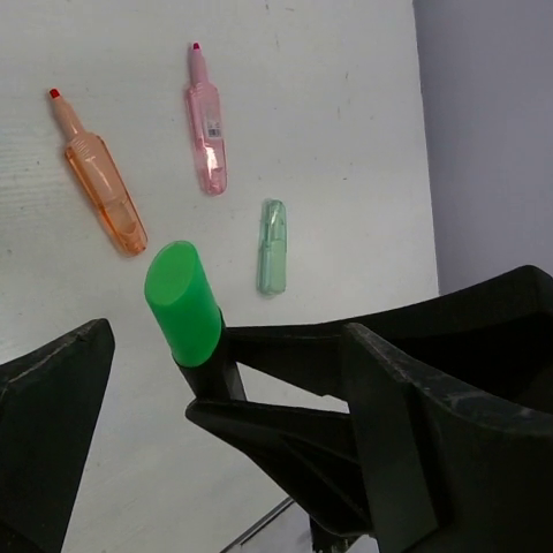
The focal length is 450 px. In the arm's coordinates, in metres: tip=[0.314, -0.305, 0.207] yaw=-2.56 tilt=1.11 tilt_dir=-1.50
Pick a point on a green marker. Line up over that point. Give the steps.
Green marker: at (177, 293)
Where the gripper would land: (220, 331)
Error right in the image ~ -0.025 m
Error up in the image ~ 0.013 m
Image right, in the arm's axes = (cos(yaw), sin(yaw)) = (cos(-2.56), sin(-2.56)) = (-0.836, -0.549)
Image up, in the arm's axes = (-sin(yaw), cos(yaw)) = (0.549, -0.836)
Move = error right * image right + error up * image up = -0.025 * (-0.836, -0.549) + 0.013 * (0.549, -0.836) = (0.028, 0.003) m
Target = tip + move = (0.314, -0.305) + (0.028, 0.003) = (0.342, -0.302) m
Distance to move = sqrt(0.028**2 + 0.003**2) = 0.028 m
Lined up before the move (within 0.02 m)? 0.028 >= 0.02, so no
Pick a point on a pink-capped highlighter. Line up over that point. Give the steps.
Pink-capped highlighter: at (204, 104)
Where the gripper would land: (220, 331)
Error right in the image ~ 0.119 m (measured parallel to the ground, though from here the point appears left of the landing spot)
Error up in the image ~ 0.156 m
Image right, in the arm's axes = (cos(yaw), sin(yaw)) = (cos(-2.56), sin(-2.56)) = (-0.836, -0.549)
Image up, in the arm's axes = (-sin(yaw), cos(yaw)) = (0.549, -0.836)
Move = error right * image right + error up * image up = 0.119 * (-0.836, -0.549) + 0.156 * (0.549, -0.836) = (-0.014, -0.196) m
Target = tip + move = (0.314, -0.305) + (-0.014, -0.196) = (0.300, -0.501) m
Distance to move = sqrt((-0.014)**2 + (-0.196)**2) = 0.196 m
Lined up before the move (within 0.02 m)? 0.196 >= 0.02, so no
